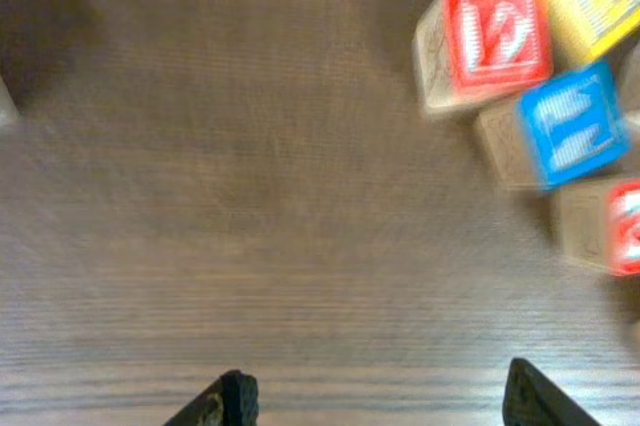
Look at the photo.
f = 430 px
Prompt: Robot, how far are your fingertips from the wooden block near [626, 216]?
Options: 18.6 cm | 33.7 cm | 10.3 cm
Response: 10.3 cm

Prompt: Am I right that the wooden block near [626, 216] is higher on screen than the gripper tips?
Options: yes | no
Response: yes

